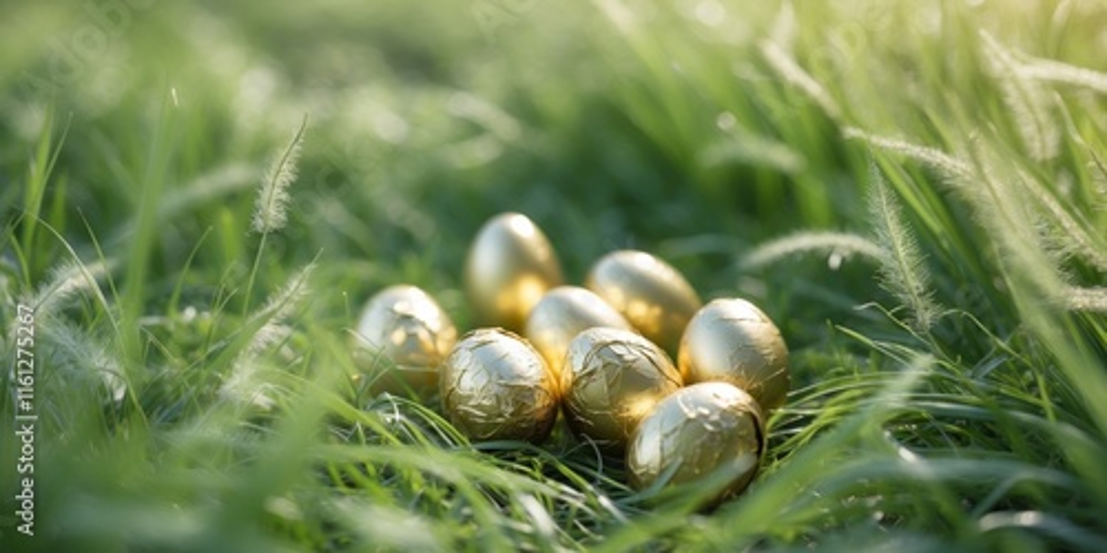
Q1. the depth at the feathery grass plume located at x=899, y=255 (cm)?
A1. 61.9 cm

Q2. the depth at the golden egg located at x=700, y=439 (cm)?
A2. 62.1 cm

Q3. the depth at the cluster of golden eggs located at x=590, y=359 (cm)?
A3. 66.0 cm

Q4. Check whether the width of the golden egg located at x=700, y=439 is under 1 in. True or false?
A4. false

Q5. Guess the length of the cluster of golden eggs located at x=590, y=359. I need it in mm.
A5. 175 mm

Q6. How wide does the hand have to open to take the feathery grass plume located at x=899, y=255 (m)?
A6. 0.014 m

